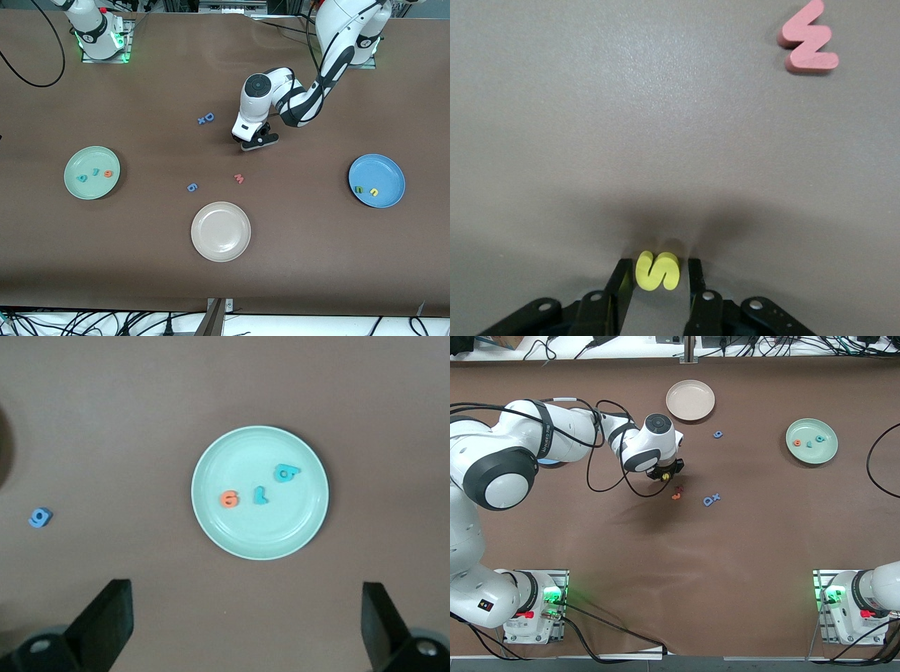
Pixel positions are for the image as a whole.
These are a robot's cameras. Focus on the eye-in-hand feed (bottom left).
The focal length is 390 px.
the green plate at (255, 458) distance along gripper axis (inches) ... 16.4
